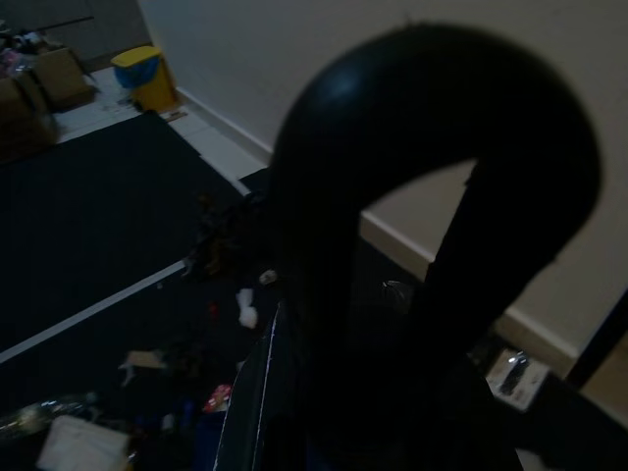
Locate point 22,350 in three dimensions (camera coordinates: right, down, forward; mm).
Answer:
(-620, 252, 840)

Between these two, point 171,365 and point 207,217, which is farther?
point 207,217

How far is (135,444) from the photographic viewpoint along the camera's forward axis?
2.185 feet

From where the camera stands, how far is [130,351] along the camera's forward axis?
0.809 meters

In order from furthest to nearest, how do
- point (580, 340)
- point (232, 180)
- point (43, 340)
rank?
point (232, 180), point (43, 340), point (580, 340)

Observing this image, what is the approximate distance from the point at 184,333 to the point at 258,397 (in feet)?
2.704

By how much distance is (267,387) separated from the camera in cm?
6.9

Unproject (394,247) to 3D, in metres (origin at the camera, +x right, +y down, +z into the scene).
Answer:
(0.181, 0.036, 0.902)

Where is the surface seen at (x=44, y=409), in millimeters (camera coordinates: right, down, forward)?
(-483, 318, 710)

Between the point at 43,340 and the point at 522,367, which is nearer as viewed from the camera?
the point at 522,367

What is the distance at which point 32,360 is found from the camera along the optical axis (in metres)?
0.821

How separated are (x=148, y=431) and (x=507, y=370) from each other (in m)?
0.637

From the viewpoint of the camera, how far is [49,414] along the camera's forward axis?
70.6 centimetres

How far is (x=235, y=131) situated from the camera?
1.318 metres

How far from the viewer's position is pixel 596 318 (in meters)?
0.610

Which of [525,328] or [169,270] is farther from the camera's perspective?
[169,270]

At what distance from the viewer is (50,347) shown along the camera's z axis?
83.8 cm

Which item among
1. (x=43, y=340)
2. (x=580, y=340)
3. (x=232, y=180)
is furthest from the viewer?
(x=232, y=180)

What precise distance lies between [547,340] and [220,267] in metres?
0.679

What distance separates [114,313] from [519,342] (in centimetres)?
84.3

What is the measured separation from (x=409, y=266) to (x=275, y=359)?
844 millimetres

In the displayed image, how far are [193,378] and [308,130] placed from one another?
0.789 m

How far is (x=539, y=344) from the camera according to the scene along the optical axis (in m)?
0.707
